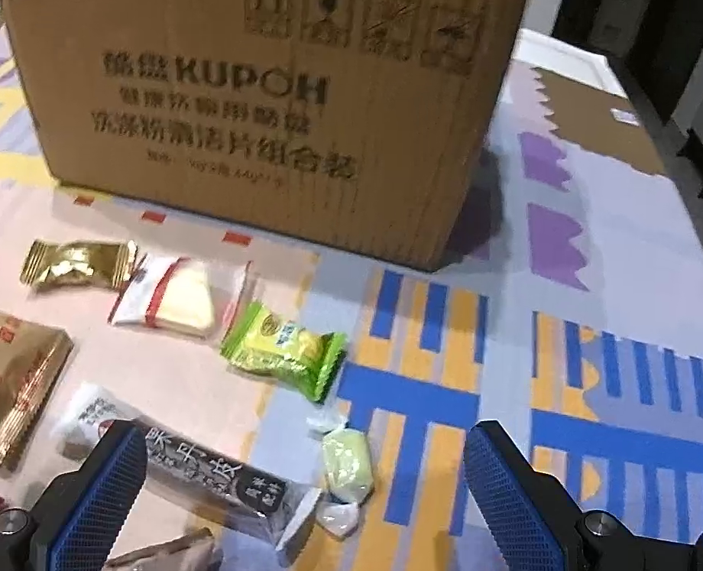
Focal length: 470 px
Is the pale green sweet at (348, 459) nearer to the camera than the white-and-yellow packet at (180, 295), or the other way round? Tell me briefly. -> the pale green sweet
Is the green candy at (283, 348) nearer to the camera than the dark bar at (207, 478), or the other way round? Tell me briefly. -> the dark bar
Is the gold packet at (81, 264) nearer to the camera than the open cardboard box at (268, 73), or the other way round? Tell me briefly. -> the open cardboard box
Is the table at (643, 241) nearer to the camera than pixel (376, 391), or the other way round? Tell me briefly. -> pixel (376, 391)
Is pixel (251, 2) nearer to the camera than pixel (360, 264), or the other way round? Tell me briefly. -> pixel (251, 2)
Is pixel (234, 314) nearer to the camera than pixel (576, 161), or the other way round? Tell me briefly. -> pixel (234, 314)
